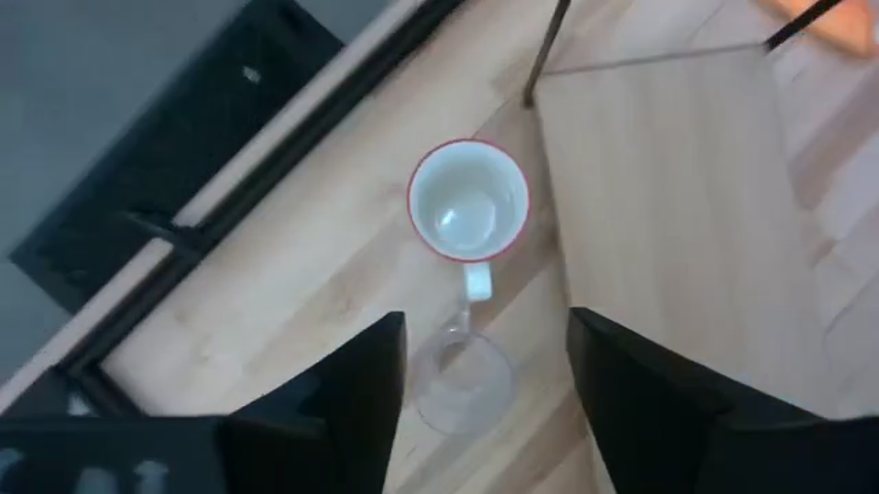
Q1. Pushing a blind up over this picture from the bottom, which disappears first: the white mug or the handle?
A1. the handle

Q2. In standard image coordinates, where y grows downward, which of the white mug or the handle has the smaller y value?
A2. the white mug

